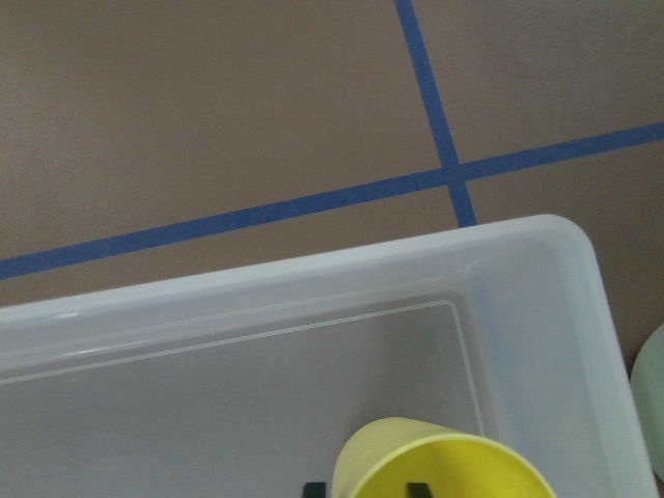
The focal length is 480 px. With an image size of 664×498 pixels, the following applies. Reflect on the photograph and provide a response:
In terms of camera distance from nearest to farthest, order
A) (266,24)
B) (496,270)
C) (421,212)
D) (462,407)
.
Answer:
1. (496,270)
2. (462,407)
3. (421,212)
4. (266,24)

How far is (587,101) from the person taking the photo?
0.903 feet

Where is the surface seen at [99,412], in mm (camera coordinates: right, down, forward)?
(-111, 76, 229)

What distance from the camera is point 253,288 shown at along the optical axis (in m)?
0.167

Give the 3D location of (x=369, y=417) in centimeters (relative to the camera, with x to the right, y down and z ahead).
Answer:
(1.8, 8.0, 23.4)

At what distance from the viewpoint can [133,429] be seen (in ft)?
0.749

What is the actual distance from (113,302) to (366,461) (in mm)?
103

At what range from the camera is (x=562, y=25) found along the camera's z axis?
285mm

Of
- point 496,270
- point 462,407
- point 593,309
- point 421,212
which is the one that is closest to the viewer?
point 593,309

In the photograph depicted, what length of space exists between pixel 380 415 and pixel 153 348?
0.115m

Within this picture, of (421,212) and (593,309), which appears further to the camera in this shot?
(421,212)

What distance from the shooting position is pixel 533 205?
0.260 meters

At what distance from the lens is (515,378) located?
21.5cm

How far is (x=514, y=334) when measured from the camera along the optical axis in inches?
8.16

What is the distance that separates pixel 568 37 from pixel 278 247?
21.1 centimetres

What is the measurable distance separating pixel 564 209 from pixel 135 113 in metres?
0.239

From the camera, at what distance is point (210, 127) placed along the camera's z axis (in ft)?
0.864

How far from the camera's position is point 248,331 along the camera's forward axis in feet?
0.782

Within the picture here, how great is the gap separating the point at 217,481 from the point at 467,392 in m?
0.127

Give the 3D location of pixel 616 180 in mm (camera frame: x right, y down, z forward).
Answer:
(157, -40, 265)

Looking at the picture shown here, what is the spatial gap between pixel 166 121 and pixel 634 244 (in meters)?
0.261

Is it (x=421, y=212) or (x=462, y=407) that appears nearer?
(x=462, y=407)
